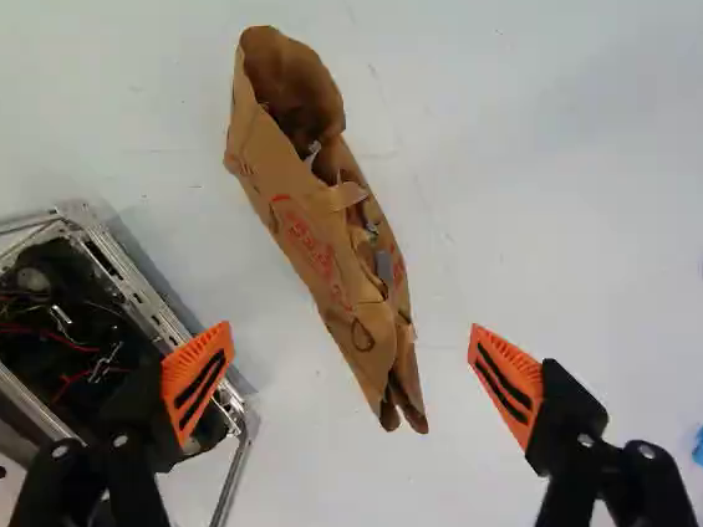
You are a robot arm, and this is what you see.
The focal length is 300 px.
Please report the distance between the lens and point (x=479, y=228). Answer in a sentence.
The z-distance from the camera to point (x=479, y=228) is 22.1 inches.
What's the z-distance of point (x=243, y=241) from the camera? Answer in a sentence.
From where the picture was taken, point (x=243, y=241) is about 22.5 inches away.
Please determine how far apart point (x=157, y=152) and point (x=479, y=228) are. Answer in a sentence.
From point (x=157, y=152) to point (x=479, y=228) it is 23.4 inches.
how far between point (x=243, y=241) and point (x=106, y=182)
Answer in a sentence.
The real-world distance between point (x=243, y=241) and point (x=106, y=182) is approximately 10.3 inches.
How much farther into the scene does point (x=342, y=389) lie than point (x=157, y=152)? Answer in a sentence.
The depth of point (x=342, y=389) minus the depth of point (x=157, y=152) comes out to 7.0 inches.
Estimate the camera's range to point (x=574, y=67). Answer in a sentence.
From the look of it, point (x=574, y=67) is 18.4 inches from the camera.
